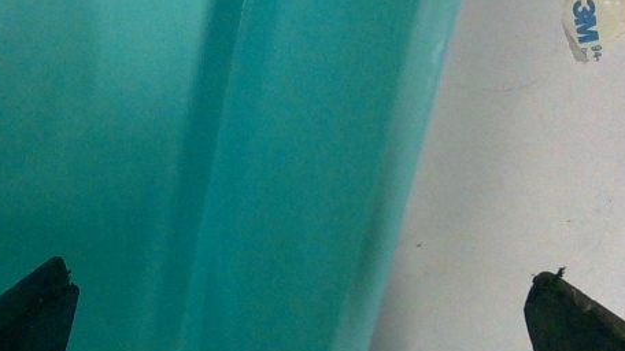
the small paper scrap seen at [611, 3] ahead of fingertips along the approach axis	8.3 cm
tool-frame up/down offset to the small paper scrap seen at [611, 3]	up: 3.0 cm
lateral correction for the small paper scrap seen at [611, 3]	right: 9.3 cm
